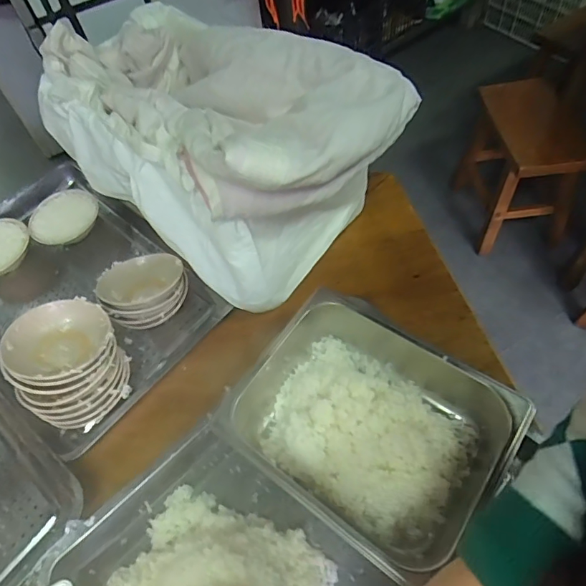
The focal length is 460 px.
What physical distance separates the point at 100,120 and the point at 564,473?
745mm

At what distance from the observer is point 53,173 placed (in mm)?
998

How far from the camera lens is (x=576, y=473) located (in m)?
0.375

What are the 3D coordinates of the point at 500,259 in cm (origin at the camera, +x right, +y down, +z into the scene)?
(78.2, -12.8, 178.1)

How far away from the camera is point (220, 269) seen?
73.2cm

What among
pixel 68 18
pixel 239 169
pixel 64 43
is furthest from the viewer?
pixel 68 18

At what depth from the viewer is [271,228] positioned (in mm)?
696

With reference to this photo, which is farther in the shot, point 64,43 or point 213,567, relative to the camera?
point 64,43

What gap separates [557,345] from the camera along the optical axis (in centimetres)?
160.5

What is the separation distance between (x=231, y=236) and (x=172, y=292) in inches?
7.15

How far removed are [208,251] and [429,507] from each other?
477mm

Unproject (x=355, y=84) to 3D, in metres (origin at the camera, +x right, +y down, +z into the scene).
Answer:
(0.089, -0.299, 0.655)

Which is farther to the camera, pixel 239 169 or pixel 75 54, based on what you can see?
pixel 75 54

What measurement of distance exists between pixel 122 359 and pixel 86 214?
37.3 centimetres

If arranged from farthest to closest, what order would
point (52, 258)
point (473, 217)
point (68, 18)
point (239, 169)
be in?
point (473, 217) → point (68, 18) → point (52, 258) → point (239, 169)

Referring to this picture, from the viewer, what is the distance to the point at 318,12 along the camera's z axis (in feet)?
6.479

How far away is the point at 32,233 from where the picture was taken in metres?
0.915

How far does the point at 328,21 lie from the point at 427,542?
82.68 inches

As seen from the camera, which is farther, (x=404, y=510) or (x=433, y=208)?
(x=433, y=208)

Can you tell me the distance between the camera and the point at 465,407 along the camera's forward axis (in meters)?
0.693

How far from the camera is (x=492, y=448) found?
2.162 ft

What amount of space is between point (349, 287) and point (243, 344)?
21.9 cm

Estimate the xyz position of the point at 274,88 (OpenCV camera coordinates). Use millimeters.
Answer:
(-30, -325, 719)
